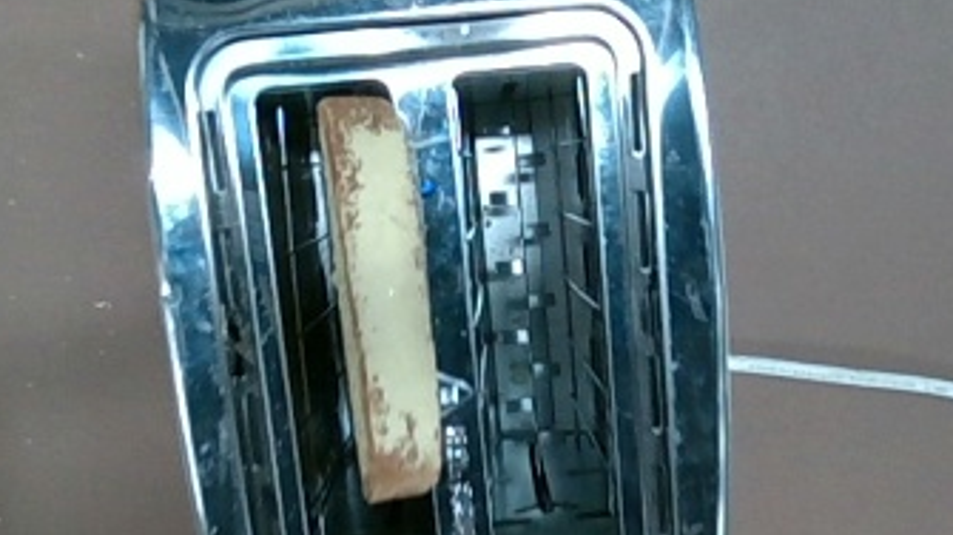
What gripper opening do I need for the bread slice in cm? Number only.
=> 2.1
